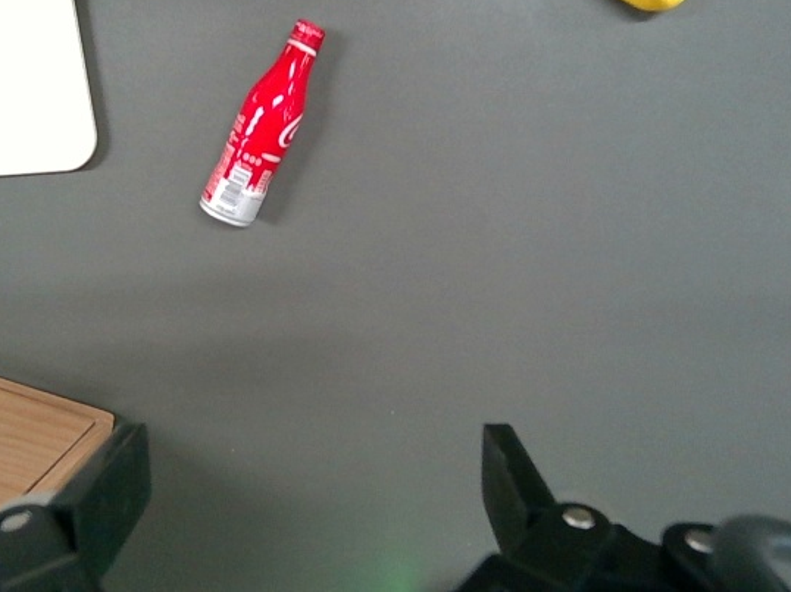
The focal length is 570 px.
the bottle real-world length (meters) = 0.19
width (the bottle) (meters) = 0.05
